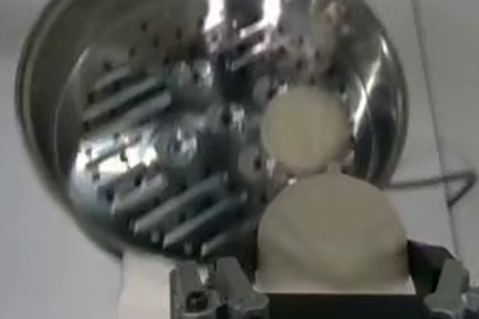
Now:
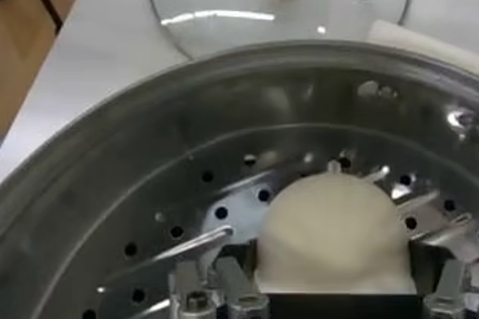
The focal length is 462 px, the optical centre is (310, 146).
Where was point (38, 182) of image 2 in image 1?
[62, 4]
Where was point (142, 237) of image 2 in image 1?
[110, 59]
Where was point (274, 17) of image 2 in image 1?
out of view
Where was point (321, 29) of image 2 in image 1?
out of view
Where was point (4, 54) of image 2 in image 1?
out of view
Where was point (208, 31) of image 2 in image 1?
out of view
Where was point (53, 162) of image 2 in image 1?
out of view
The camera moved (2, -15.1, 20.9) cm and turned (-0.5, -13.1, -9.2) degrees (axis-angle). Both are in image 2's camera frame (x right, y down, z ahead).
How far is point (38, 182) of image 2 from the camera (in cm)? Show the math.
Same point in image 1: (62, 4)
Lens distortion: small
Without the rotation = (62, 4) rotated by (0.5, 13.1, 9.2) degrees = (207, -15)
Parallax in y = -15 - 182 = -197 px
Pixels from centre = -15 - 146 = -161 px
Depth = (focal length * move down - pixels from centre * move ahead) / parallax = (462 * (-15.1) - (-161) * 20.9) / (-197) = (-6976.2 - (-3364.9)) / (-197) = -3611.3 / (-197) = 18.3 cm
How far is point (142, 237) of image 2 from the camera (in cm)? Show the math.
Same point in image 1: (110, 59)
Lens distortion: small
Without the rotation = (110, 59) rotated by (0.5, 13.1, 9.2) degrees = (241, 40)
Parallax in y = 40 - 237 = -197 px
Pixels from centre = 40 - 146 = -106 px
Depth = (focal length * move down - pixels from centre * move ahead) / parallax = (462 * (-15.1) - (-106) * 20.9) / (-197) = (-6976.2 - (-2215.4)) / (-197) = -4760.8 / (-197) = 24.2 cm
